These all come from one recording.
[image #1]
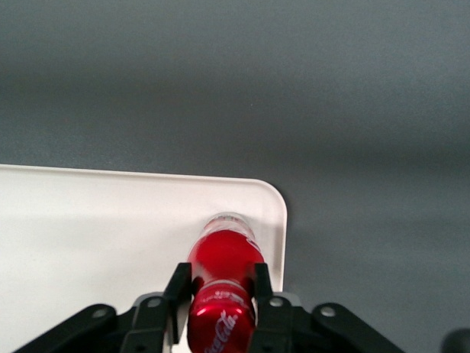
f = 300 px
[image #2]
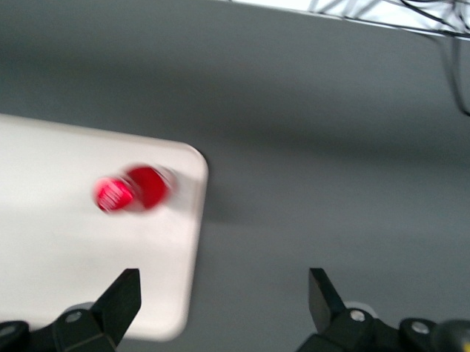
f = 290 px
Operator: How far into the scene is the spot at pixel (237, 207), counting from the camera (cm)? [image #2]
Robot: The spot at pixel (237, 207) sits about 40.3 centimeters away.
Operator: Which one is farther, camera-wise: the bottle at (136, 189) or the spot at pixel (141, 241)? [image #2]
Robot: The spot at pixel (141, 241) sits farther back.
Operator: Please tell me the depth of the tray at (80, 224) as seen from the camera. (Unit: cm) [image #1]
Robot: It's roughly 29.7 centimeters from the lens.
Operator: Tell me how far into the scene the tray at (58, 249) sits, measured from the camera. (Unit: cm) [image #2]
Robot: Maybe 38.0 centimeters.
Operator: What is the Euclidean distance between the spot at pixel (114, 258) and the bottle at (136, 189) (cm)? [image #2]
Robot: I'd say 19.6 centimeters.
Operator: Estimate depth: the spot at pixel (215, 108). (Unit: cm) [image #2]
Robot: Somewhere near 40.1 centimeters.
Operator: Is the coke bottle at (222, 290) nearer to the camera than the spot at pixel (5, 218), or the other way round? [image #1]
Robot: Going with the coke bottle at (222, 290).
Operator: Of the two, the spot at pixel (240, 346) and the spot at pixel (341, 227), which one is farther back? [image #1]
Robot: The spot at pixel (341, 227) is more distant.
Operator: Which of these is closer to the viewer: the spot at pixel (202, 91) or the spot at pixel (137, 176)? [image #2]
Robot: The spot at pixel (137, 176) is nearer.
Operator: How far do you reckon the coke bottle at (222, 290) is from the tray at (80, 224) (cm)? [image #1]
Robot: 23.6 centimeters or so.
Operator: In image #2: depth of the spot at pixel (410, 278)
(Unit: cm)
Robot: It's roughly 42.6 centimeters from the lens.
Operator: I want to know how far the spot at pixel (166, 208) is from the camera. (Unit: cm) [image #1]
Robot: I'd estimate 29.6 centimeters.
